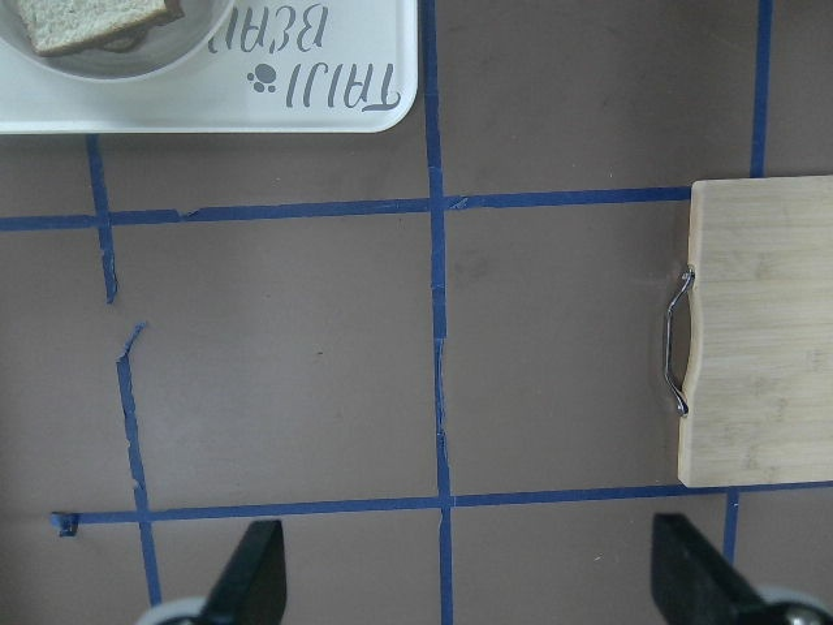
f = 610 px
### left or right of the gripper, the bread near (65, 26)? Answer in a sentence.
Relative to the end effector, the bread near (65, 26) falls on the left.

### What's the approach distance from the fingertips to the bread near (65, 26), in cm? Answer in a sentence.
The forward offset of the bread near (65, 26) from the gripper's fingertips along the gripper's pointing direction is 25.0 centimetres.

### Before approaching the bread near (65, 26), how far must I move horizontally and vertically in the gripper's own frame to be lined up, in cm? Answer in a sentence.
The in-plane displacement from the gripper axis to the bread near (65, 26) amounts to 24.0 centimetres left and 21.5 centimetres up.

